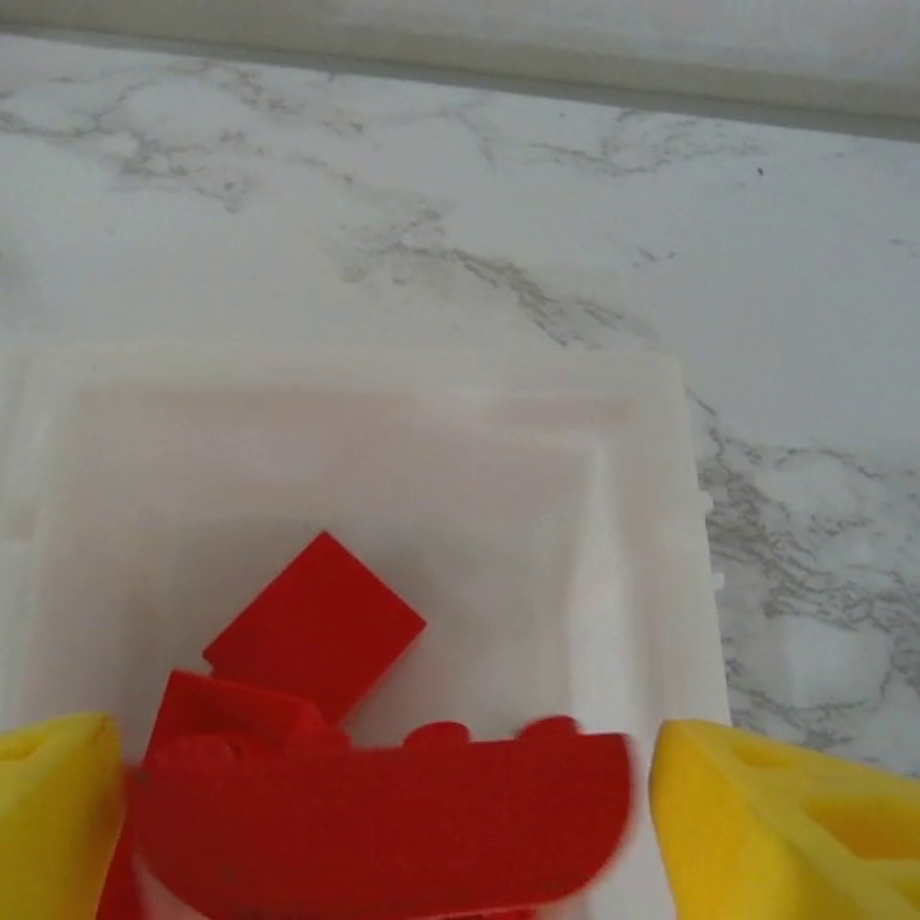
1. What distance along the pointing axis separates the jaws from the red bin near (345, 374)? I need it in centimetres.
~6.3cm
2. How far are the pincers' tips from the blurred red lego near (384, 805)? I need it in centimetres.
~0.6cm
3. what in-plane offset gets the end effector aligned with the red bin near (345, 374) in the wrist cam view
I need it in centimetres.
0.8cm left, 2.9cm up
